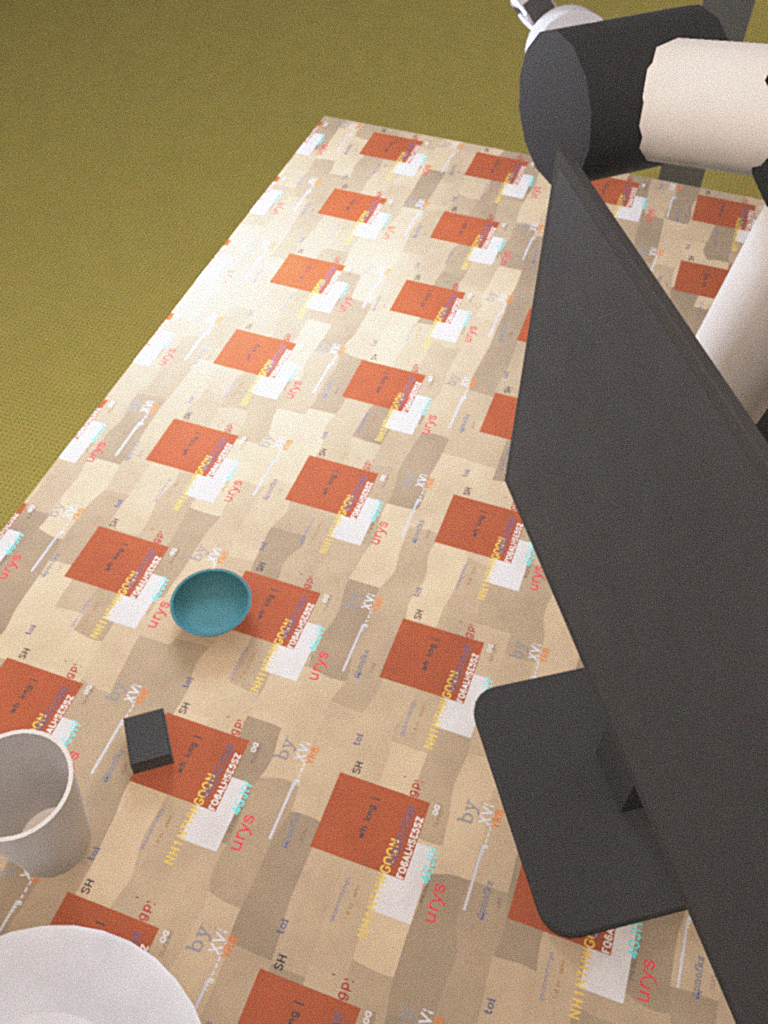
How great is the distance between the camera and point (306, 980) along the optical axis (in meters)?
0.717

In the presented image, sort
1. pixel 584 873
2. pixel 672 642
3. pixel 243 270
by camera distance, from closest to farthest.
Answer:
pixel 672 642 < pixel 584 873 < pixel 243 270

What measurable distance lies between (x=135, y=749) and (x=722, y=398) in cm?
56.6

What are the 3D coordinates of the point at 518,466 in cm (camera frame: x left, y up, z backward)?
(-12.1, 4.1, -85.9)

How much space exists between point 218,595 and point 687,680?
1.597 feet

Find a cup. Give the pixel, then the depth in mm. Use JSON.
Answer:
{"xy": [34, 799], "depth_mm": 780}

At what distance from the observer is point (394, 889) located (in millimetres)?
760

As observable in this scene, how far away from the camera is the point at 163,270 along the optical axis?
2411 mm

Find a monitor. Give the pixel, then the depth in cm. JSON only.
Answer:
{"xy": [640, 611], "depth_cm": 64.8}

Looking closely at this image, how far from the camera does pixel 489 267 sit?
4.175ft

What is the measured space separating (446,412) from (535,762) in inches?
17.19

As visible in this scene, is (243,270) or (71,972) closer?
(71,972)

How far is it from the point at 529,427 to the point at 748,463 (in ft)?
1.105

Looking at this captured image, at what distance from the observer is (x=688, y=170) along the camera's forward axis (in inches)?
84.23

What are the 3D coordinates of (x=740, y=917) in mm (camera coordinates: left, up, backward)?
(-217, -247, -582)

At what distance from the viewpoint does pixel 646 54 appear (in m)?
0.636

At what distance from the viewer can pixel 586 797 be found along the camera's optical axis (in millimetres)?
799

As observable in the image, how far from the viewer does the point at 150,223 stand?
2.539 m

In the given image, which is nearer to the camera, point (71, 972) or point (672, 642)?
point (672, 642)
